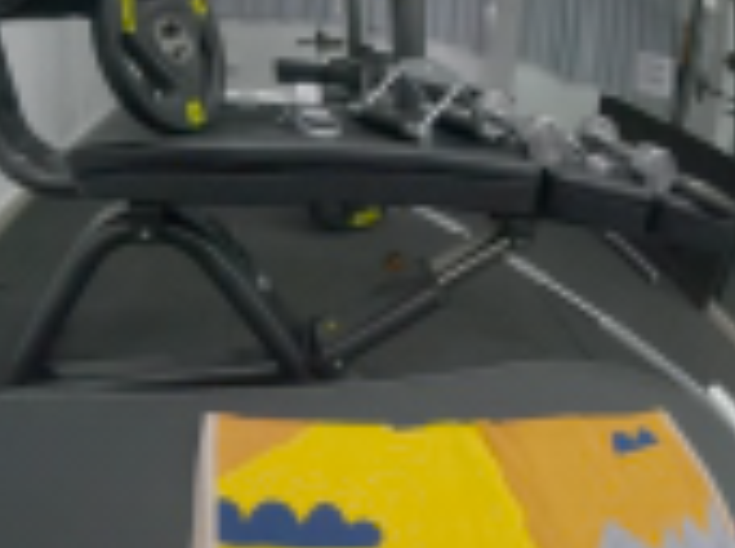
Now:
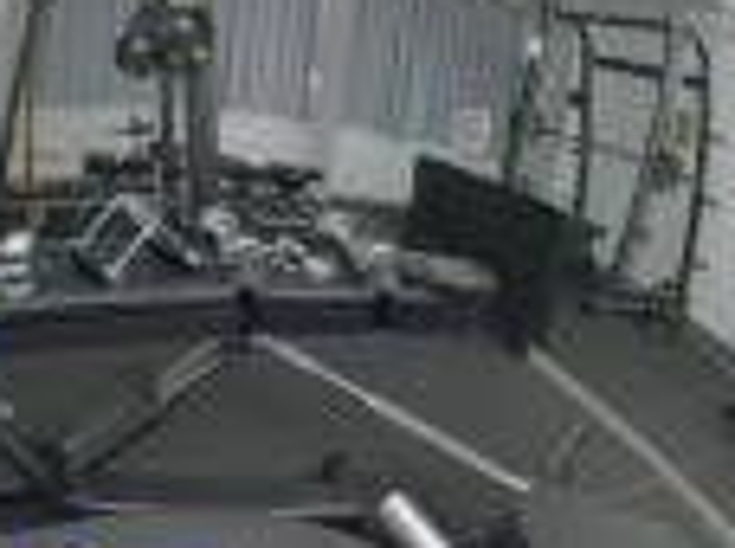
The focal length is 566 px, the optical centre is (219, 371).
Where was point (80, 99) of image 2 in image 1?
[254, 14]
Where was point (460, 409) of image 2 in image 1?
[658, 349]
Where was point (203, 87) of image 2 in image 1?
out of view
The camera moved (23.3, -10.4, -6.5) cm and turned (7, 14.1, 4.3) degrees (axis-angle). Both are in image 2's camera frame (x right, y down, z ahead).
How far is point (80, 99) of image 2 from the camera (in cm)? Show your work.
Match in image 1: (254, 14)
Lens distortion: too large to triangulate
Estimated depth ≈ 413.6 cm
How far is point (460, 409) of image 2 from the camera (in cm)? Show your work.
Match in image 1: (658, 349)
Lens distortion: too large to triangulate
Estimated depth ≈ 187.0 cm
